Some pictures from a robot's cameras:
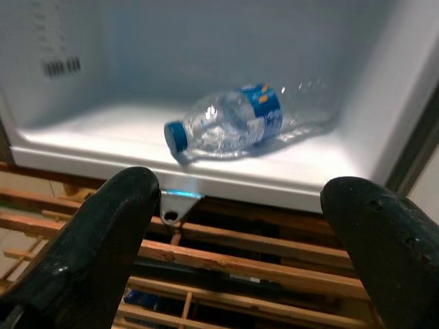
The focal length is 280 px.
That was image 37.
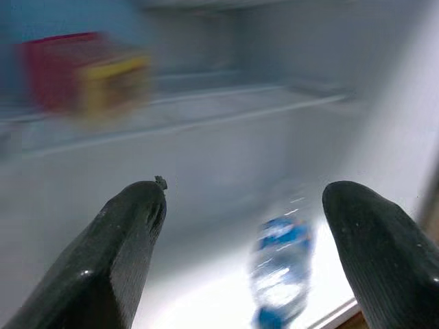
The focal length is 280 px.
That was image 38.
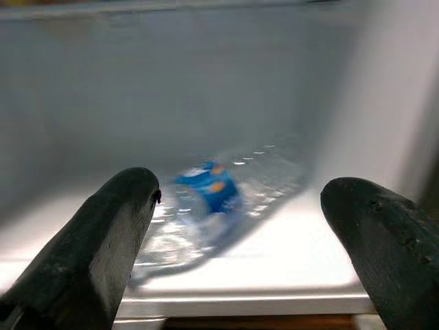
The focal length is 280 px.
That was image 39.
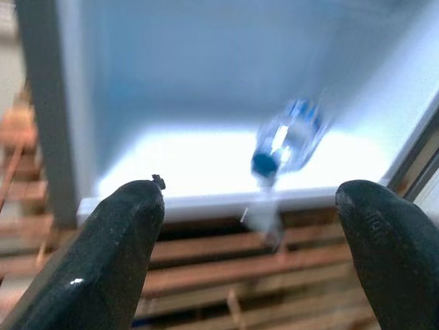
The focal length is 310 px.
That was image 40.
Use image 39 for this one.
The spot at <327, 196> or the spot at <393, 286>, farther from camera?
the spot at <327, 196>
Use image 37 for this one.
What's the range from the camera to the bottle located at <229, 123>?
around 26.4 cm
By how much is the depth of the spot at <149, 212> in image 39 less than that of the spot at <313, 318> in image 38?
15.6 cm
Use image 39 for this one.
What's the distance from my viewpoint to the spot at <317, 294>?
around 17.6 cm
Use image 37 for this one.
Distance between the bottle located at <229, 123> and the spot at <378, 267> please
around 20.4 cm
